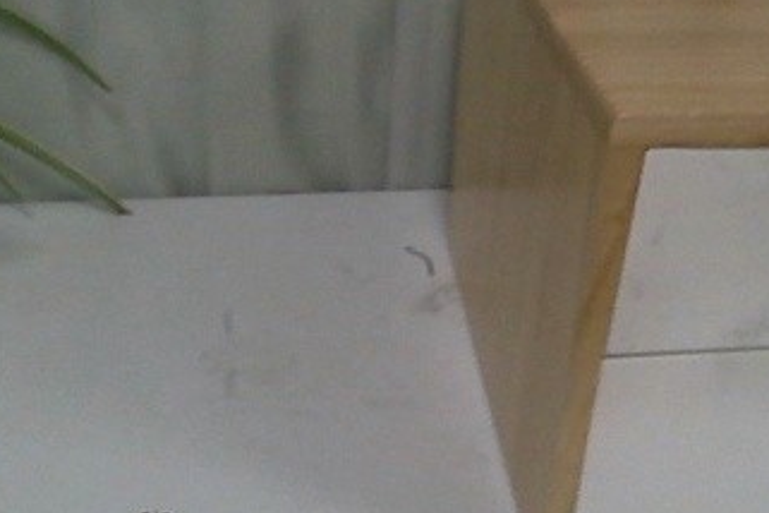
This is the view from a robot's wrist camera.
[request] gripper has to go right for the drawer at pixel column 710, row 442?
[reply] Yes
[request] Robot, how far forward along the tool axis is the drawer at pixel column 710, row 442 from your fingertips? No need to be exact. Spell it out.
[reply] Twenty-one centimetres
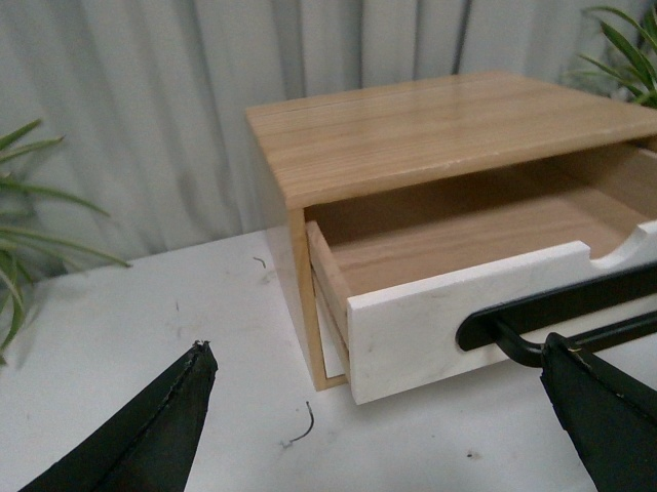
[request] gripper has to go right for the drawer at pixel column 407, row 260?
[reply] Yes
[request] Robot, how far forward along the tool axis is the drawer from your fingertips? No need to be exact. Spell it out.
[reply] Twenty-two centimetres
